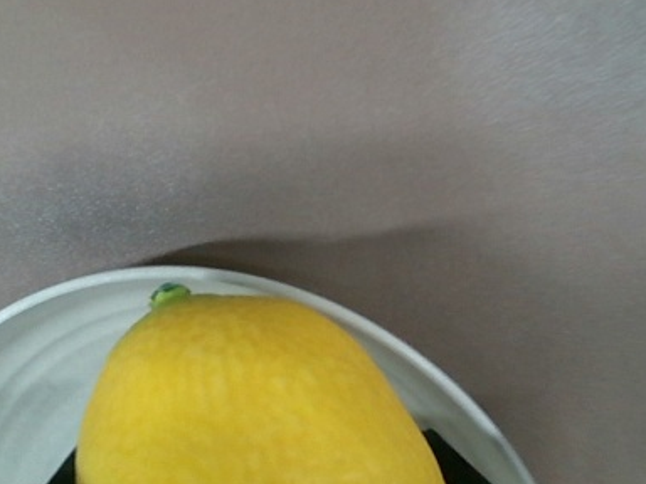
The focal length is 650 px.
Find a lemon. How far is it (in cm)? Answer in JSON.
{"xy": [254, 462], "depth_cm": 10.2}
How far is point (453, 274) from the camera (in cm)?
16.9
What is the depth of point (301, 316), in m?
0.13
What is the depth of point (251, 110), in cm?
17.4
